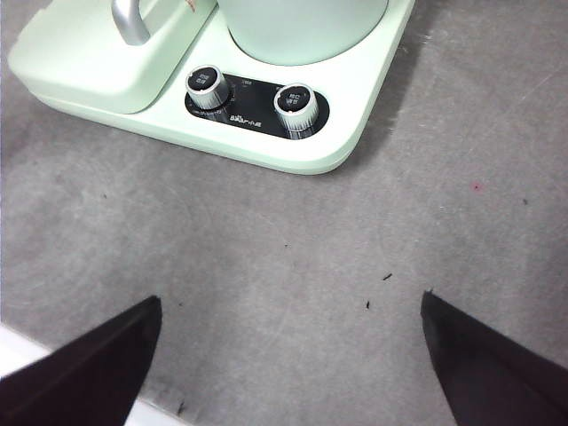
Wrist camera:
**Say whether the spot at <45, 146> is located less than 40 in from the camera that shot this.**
yes

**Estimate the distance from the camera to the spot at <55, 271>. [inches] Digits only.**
14.9

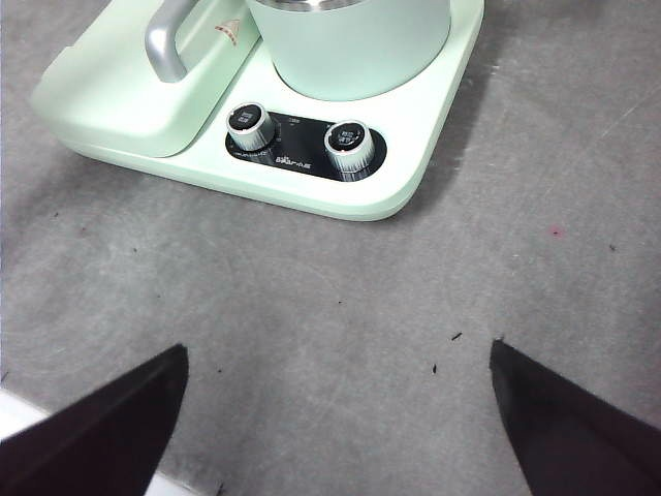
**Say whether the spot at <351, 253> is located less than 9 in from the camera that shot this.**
no

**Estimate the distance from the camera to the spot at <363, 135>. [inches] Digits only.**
12.9

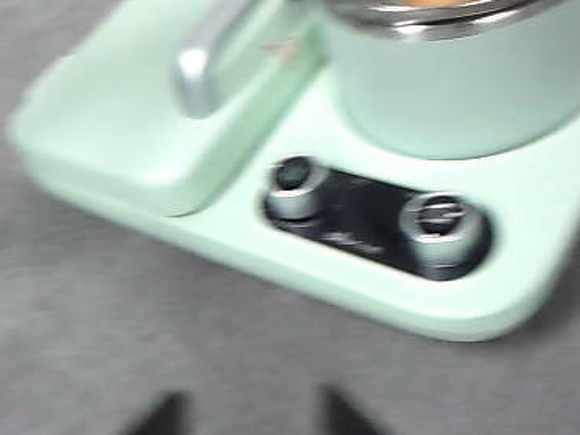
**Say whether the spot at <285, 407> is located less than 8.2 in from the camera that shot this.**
no

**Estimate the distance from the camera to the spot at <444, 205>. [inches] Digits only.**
13.8

